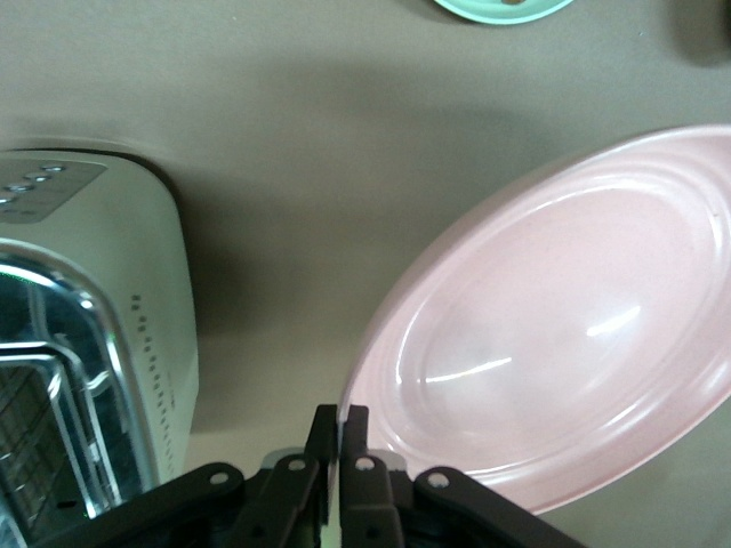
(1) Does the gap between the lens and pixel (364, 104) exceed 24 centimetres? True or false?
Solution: true
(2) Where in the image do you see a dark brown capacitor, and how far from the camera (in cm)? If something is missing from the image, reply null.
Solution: null
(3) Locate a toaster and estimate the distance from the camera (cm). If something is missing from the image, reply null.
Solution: (80, 344), 19.7 centimetres
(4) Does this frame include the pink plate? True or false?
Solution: true
